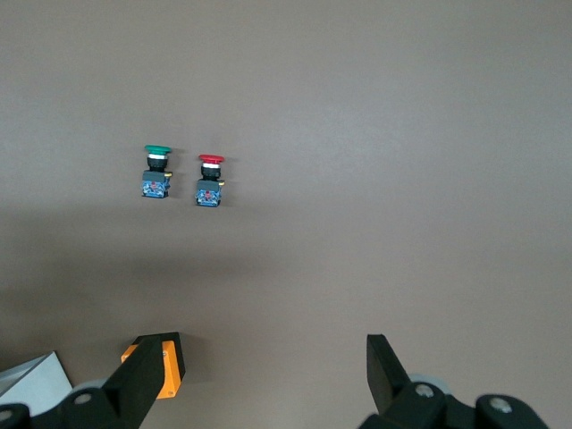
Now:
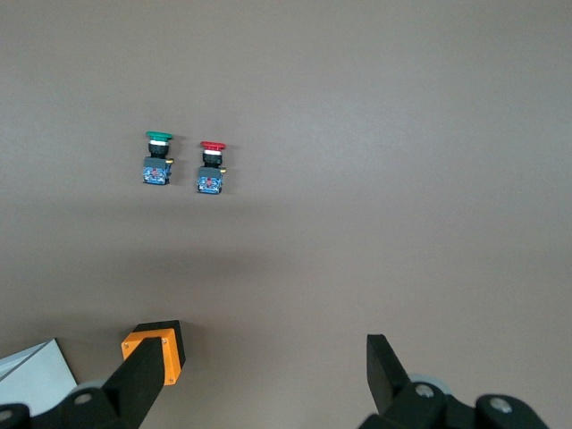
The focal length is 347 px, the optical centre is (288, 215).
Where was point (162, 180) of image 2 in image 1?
[161, 193]
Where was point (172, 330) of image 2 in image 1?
[171, 342]
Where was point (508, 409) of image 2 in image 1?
on the gripper
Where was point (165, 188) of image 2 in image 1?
[164, 201]
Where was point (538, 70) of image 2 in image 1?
[533, 80]
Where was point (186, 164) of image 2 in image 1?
[184, 177]
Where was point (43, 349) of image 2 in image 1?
[43, 362]
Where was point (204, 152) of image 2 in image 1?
[202, 165]
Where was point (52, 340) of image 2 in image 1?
[52, 353]
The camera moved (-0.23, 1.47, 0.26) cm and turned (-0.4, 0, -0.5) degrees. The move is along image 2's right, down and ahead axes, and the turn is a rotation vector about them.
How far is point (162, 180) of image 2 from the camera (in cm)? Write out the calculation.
In image 1: (161, 193)
Lens distortion: small
With the camera's turn undone = (161, 193) rotated by (0.4, 0, 0.5) degrees = (161, 189)
Disparity in y = 189 - 180 = 9 px, too small to triangulate
Estimated depth ≈ 52.4 cm
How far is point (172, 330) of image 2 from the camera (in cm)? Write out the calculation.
In image 1: (171, 342)
Lens distortion: small
With the camera's turn undone = (171, 342) rotated by (0.4, 0, 0.5) degrees = (170, 338)
Disparity in y = 338 - 330 = 8 px, too small to triangulate
Estimated depth ≈ 55.2 cm
